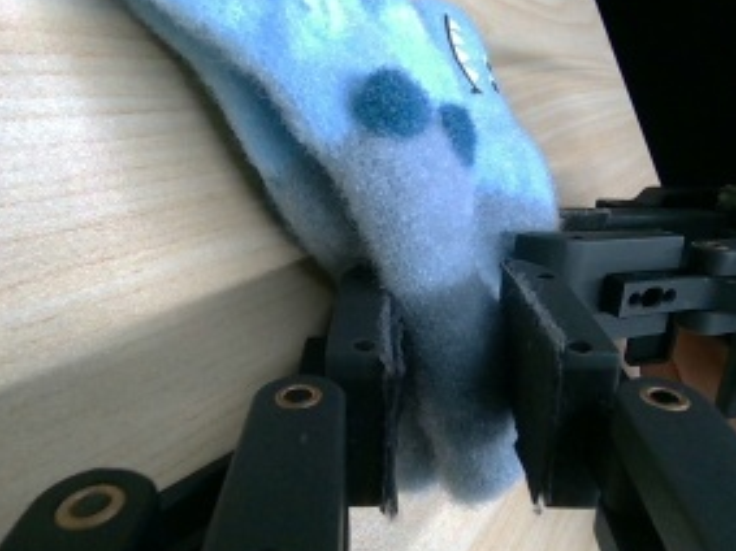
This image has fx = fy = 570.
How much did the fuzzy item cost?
Can't tell from the photo.
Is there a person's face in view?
No, there is no person's face in view.
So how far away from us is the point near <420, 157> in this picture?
~3.3 inches
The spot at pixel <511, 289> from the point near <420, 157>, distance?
~1.1 inches
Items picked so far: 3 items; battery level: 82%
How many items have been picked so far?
3 items
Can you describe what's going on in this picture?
A black gripper has its two jaws on either side of a soft, fuzzy item that is light blue and grey with darker blue spots. The item lies on a pale surface with a wood grain. The top right corner of the view is black.
